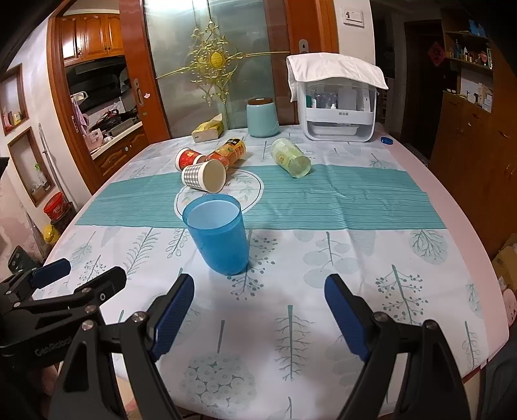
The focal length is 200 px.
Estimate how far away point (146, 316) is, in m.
0.073
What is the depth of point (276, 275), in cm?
26.3
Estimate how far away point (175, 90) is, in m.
0.686
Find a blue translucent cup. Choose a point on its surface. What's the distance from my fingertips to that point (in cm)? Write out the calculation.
Where the fingertips would meet: pixel (260, 276), depth: about 12.9 cm
Blue translucent cup: pixel (212, 217), depth: about 22.1 cm
Ahead = object depth - fingertip depth = 22.1 - 12.9 = 9.2 cm
Right of the fingertips: about -5.4 cm
Down from the fingertips: about -4.2 cm
Distance = sqrt(ahead^2 + right^2 + down^2) = sqrt(9.2^2 + (-5.4)^2 + (-4.2)^2) = 11.5 cm
